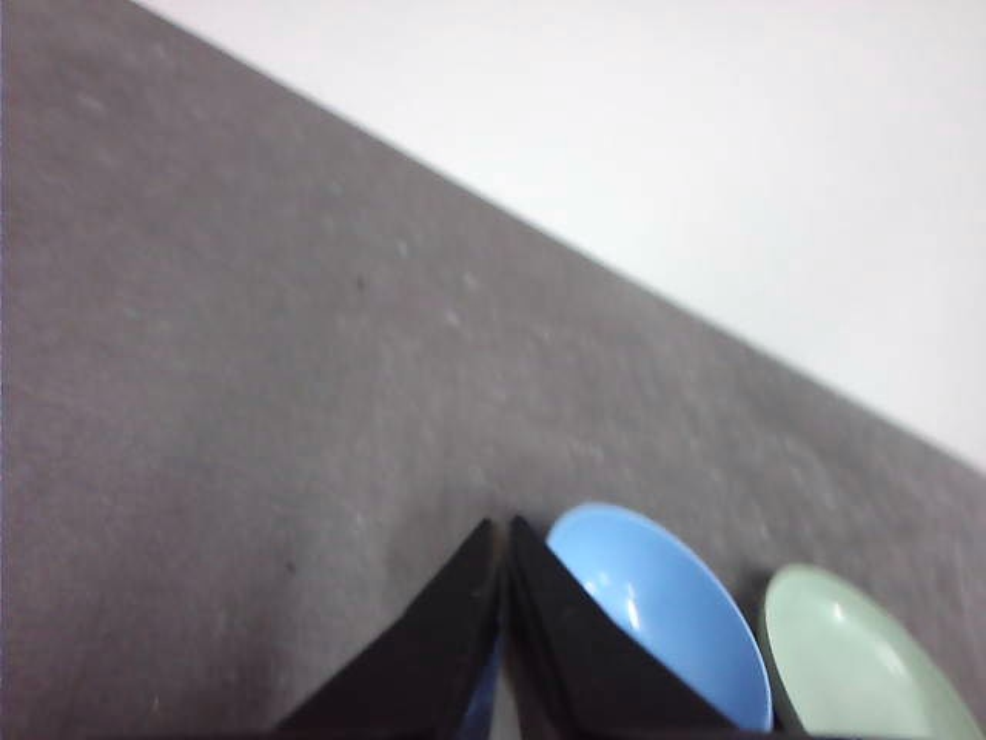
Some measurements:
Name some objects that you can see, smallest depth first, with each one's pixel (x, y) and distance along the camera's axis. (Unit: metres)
- blue bowl: [640, 574]; 0.393 m
- light green bowl: [838, 663]; 0.496 m

